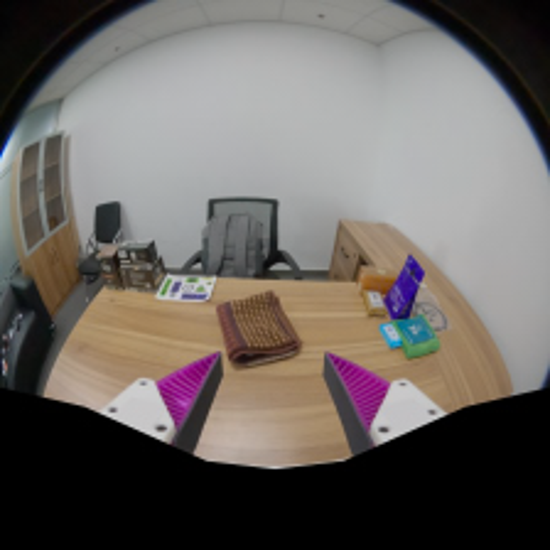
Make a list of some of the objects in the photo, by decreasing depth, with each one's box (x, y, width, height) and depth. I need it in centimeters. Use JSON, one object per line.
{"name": "black office chair", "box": [79, 201, 41, 101], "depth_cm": 151.4}
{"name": "wooden side cabinet", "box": [329, 221, 44, 61], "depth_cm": 123.3}
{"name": "black office chair", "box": [182, 196, 120, 84], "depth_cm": 119.5}
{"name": "gray backpack", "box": [201, 214, 64, 63], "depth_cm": 108.0}
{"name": "brown cardboard box", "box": [358, 265, 42, 30], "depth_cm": 68.6}
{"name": "brown cardboard box", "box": [361, 290, 24, 27], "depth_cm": 62.7}
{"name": "brown cardboard box", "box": [120, 258, 45, 34], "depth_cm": 60.6}
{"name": "purple snack bag", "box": [383, 255, 42, 64], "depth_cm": 59.1}
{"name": "brown cardboard box", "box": [118, 241, 39, 24], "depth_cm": 56.2}
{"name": "brown cardboard box", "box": [96, 246, 27, 41], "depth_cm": 55.6}
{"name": "blue small box", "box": [378, 322, 25, 27], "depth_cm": 53.6}
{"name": "brown folded cloth", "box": [216, 292, 86, 74], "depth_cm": 51.5}
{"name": "green box", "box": [393, 314, 47, 44], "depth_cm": 50.1}

